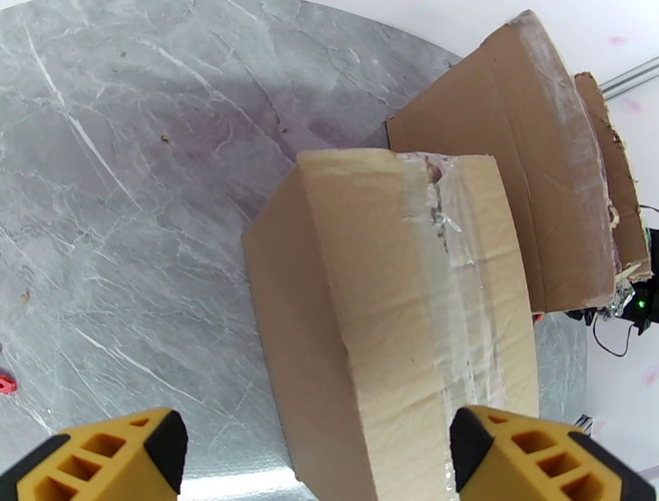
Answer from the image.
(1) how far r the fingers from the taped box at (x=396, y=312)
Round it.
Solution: 0.07 metres
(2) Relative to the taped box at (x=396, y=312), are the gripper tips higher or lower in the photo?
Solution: lower
